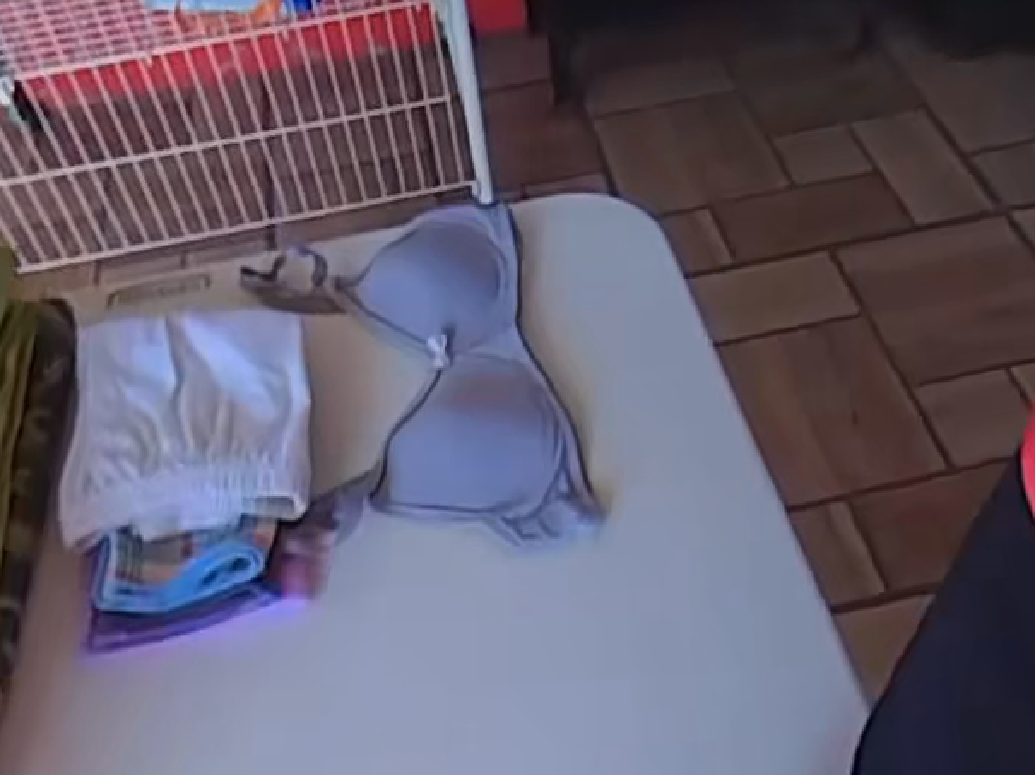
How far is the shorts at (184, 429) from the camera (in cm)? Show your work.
Edges: (71, 429), (310, 428)
True size ≈ 14.7 cm
Size in the image = √((310 - 71)² + (429 - 428)²) = 239 px
Focal length ≈ 1130 px
Depth = focal length · true size / size in the image = 1130 · 14.7 / 239 = 69.5 cm
